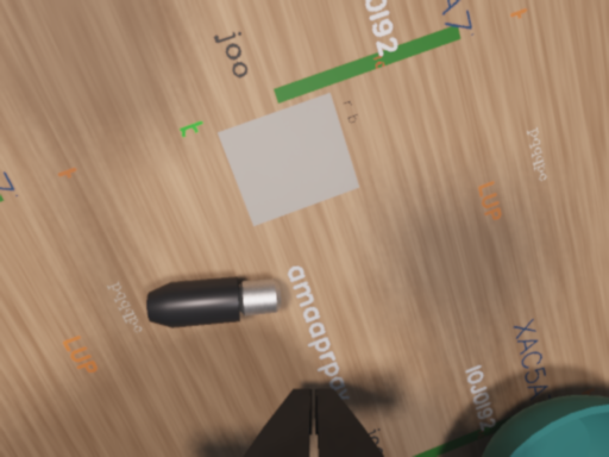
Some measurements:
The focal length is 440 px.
From where this photo was taken, how far away is pixel [378, 62] (millimetres)? Number only.
143
Tell me the distance from the viewpoint to the plug at pixel [211, 301]. I need it in millimetres. Number only.
139
Going by depth from the camera, is pixel [79, 376] the nearer one relative to pixel [475, 456]? True or false?
true
If I drew a straight line from pixel [453, 202] to the plug at pixel [211, 301], how long would it be (millimetres)? Number only.
92
In three-dimensional space, how far apart are pixel [487, 370] and pixel [510, 348] (millimetres)? Number only.
13
